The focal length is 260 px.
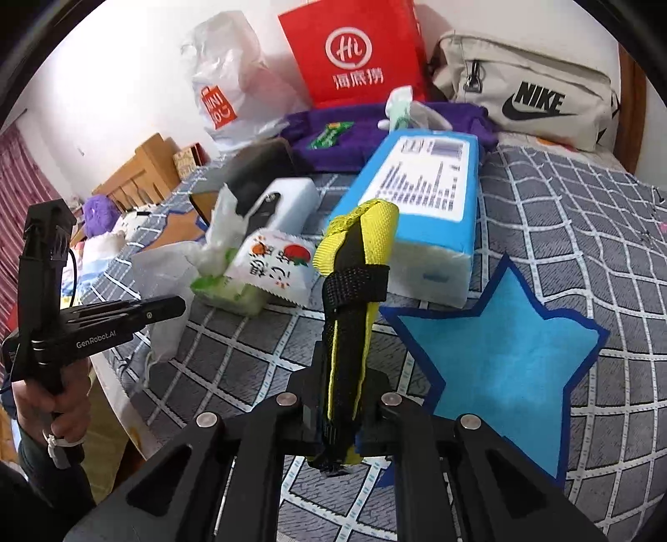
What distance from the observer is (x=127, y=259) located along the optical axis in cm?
34.0

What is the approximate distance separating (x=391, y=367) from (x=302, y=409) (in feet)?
0.27

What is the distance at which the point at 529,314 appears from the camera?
13.5 centimetres

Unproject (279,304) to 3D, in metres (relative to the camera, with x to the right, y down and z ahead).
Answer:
(-0.047, 0.016, 0.196)

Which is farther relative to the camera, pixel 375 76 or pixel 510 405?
pixel 375 76

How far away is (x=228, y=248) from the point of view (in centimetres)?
21.8

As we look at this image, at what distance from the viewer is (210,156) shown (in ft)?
2.57

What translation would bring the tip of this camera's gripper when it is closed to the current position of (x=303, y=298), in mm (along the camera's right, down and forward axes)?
(-28, -26, 61)

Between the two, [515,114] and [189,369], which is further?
[515,114]

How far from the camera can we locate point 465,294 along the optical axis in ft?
0.47

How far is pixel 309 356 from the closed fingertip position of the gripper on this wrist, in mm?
41

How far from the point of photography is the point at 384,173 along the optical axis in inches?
6.74

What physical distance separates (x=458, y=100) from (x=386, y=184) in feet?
1.11

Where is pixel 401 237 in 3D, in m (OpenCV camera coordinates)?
(0.033, -0.025, 0.133)

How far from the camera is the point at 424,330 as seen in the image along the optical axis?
0.15m

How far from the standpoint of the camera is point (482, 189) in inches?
8.70

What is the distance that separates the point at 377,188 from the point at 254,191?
0.530 feet

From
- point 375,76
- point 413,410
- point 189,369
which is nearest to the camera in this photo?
point 413,410

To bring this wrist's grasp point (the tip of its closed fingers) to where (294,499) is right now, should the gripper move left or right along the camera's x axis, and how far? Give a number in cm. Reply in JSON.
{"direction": "left", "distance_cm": 2.6}

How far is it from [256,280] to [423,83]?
0.43 meters

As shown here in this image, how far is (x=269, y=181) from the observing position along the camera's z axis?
0.911 feet

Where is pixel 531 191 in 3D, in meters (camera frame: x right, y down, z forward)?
(0.199, -0.095, 0.197)

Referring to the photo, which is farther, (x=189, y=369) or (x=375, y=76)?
(x=375, y=76)

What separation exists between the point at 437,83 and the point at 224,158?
1.542 ft

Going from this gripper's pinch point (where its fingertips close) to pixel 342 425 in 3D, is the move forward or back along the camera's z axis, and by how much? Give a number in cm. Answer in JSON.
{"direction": "back", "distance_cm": 5.8}

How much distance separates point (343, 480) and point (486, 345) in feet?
0.38

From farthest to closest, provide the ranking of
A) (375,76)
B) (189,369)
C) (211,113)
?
(211,113), (375,76), (189,369)
